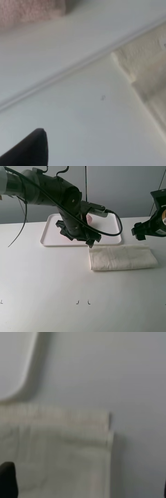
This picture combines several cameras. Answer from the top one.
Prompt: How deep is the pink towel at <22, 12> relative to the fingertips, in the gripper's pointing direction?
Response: approx. 2.2 inches

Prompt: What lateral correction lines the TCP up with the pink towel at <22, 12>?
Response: 2.5 inches to the left

